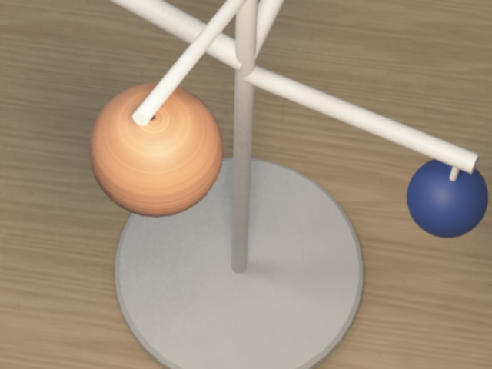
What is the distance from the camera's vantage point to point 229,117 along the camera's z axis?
102.3 centimetres

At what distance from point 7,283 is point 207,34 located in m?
0.377

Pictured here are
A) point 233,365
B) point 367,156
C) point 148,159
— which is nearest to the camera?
point 148,159

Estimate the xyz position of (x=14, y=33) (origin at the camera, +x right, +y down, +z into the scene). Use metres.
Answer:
(-0.160, -0.104, 1.048)

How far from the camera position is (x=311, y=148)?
1.013 meters

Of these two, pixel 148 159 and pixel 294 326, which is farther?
pixel 294 326

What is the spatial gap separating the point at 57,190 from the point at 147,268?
0.287 feet

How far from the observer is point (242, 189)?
84.7 centimetres

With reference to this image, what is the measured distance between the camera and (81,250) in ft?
3.212

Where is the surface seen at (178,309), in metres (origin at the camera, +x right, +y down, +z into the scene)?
(-0.042, 0.078, 0.948)

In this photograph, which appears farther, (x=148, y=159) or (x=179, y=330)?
(x=179, y=330)

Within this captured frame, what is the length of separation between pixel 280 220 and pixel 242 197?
12.2 centimetres

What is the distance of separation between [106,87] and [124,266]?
0.455ft

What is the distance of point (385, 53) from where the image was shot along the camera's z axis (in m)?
1.046

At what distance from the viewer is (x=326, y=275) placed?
37.76 inches

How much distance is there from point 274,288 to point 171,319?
68 millimetres

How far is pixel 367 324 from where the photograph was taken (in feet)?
3.151

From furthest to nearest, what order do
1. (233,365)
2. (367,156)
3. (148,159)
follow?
(367,156)
(233,365)
(148,159)

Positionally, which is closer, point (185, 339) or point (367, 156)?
point (185, 339)

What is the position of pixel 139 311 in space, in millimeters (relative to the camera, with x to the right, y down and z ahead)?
(-66, 79, 947)

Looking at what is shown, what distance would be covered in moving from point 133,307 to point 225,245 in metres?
0.071

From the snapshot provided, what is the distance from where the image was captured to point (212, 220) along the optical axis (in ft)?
3.197

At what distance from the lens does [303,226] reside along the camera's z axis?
974 millimetres
